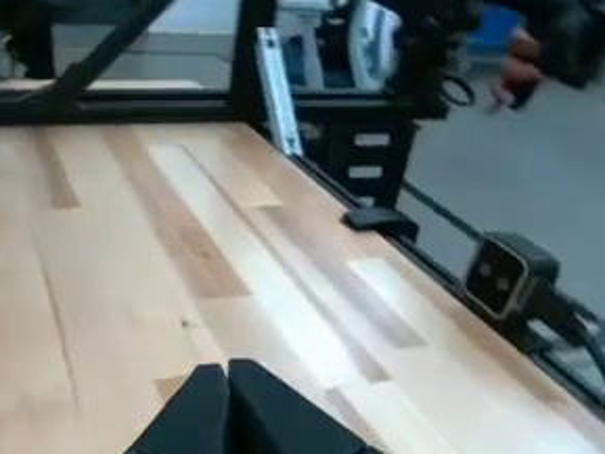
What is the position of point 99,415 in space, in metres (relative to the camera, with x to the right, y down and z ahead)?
(-0.103, 0.096, 0.329)

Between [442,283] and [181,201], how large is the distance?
0.742 ft

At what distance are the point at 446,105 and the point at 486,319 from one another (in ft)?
1.766

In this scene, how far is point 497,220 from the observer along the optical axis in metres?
3.306

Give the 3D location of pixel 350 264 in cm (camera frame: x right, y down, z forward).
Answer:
(3.4, 2.9, 53.5)

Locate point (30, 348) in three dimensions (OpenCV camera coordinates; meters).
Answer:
(-0.157, 0.070, 0.367)

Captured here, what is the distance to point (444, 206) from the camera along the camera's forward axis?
337.5 centimetres

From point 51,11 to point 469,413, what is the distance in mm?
408

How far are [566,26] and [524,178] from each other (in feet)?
10.701

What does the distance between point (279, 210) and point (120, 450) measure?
0.330m

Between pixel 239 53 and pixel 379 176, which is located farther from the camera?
pixel 379 176

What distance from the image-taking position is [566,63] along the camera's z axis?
0.738 meters

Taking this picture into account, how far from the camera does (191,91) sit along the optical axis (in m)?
0.853

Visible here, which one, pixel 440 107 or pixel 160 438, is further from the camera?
pixel 440 107

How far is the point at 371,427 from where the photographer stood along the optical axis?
36.6cm

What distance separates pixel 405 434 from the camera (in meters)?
0.366

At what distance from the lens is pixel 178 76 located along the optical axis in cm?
92.2

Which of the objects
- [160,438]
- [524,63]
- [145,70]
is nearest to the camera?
[160,438]

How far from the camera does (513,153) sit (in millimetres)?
4230

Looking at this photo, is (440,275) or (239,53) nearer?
(440,275)

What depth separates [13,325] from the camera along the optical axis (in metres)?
0.382

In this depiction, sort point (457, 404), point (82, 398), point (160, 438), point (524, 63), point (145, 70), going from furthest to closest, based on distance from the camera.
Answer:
point (145, 70)
point (524, 63)
point (457, 404)
point (82, 398)
point (160, 438)

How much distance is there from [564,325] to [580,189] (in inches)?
143.06
